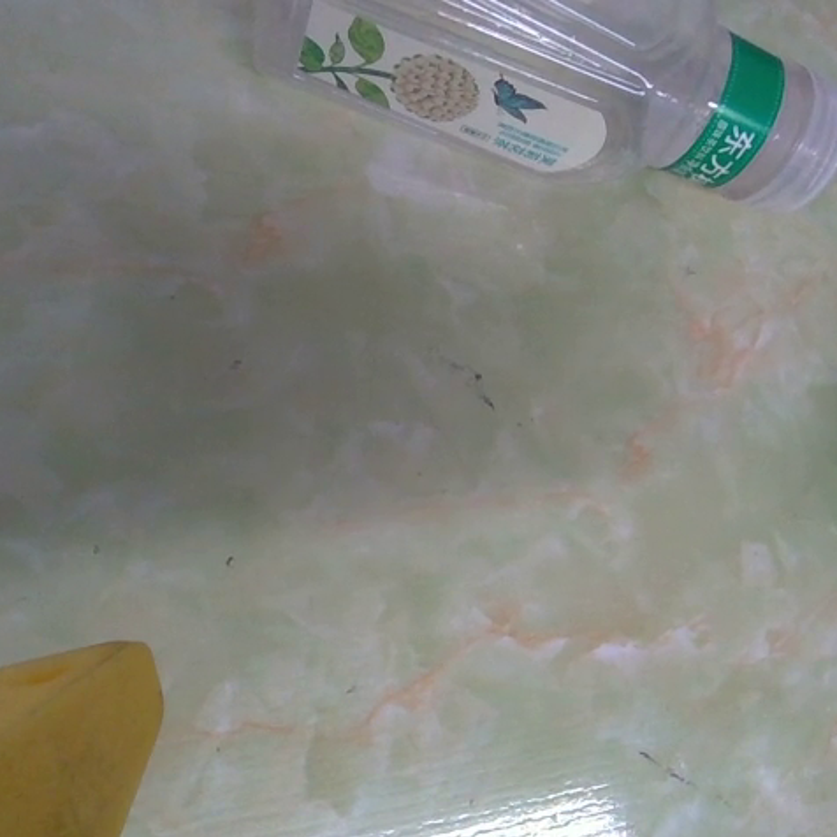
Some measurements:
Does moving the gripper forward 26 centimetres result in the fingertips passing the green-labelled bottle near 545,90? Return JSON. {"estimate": true}
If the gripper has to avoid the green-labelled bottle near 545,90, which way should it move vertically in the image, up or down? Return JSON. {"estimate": "down"}
